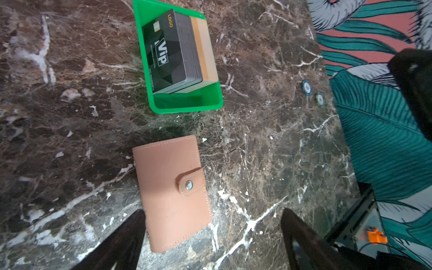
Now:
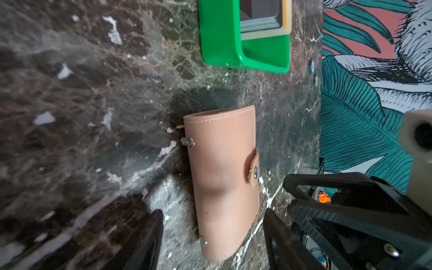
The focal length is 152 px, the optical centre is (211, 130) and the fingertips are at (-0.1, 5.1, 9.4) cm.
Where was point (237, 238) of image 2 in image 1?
[180, 237]
